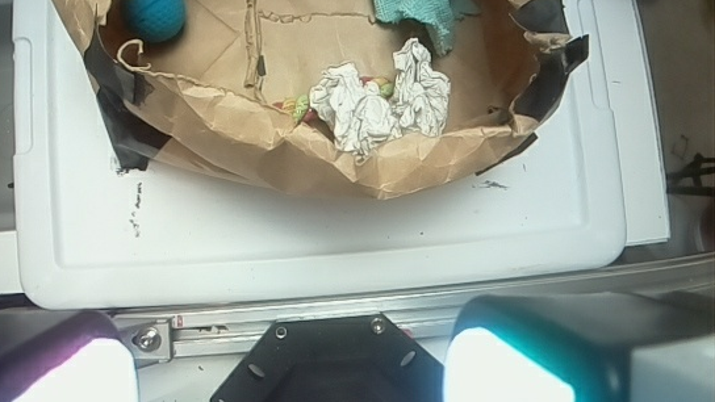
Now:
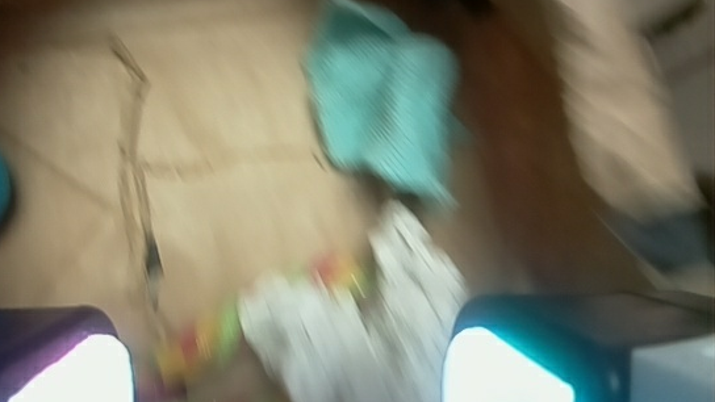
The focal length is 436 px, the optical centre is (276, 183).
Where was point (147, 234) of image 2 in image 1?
[259, 50]
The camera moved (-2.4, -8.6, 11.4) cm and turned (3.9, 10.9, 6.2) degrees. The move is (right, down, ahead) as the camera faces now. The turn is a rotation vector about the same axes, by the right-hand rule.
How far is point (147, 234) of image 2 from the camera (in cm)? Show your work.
In image 1: (259, 50)
Lens distortion: small
Corrected for the turn = (259, 50) rotated by (-3.9, -10.9, -6.2) degrees = (162, 86)
Parallax in y = 86 - 234 = -148 px
Pixels from centre = 86 - 183 = -97 px
Depth = (focal length * move down - pixels from centre * move ahead) / parallax = (436 * (-8.6) - (-97) * 11.4) / (-148) = (-3749.6 - (-1105.8)) / (-148) = -2643.8 / (-148) = 17.9 cm
